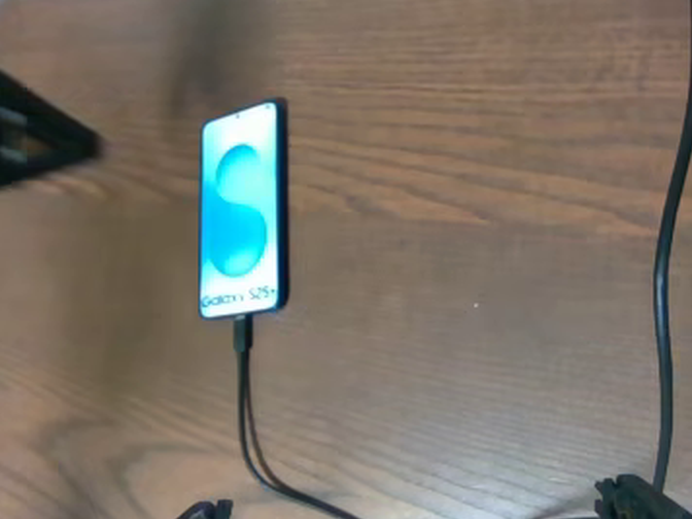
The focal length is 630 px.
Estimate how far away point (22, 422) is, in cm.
55.0
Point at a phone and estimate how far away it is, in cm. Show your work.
Pixel: (242, 137)
Edges: (243, 109), (243, 313)
Size in the image = 313 − 109 = 204 px
True size ≈ 15.5 cm
Depth = focal length × true size ÷ size in the image = 630 × 15.5 ÷ 204 = 47.9 cm
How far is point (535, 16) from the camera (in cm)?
39.1
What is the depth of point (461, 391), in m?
0.38
